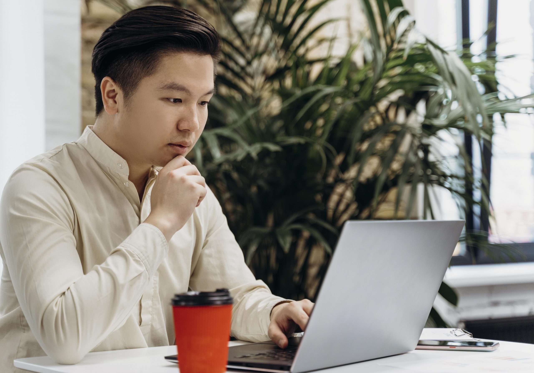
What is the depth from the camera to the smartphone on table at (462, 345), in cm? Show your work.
Edges: (417, 344), (498, 346)
True size across the line of sight ~ 15.4 cm
Size in the image = sqrt((498 - 417)**2 + (346 - 344)**2) = 81 px
Focal length ~ 1160 px
Depth = focal length * true size / size in the image = 1160 * 15.4 / 81 = 220.5 cm
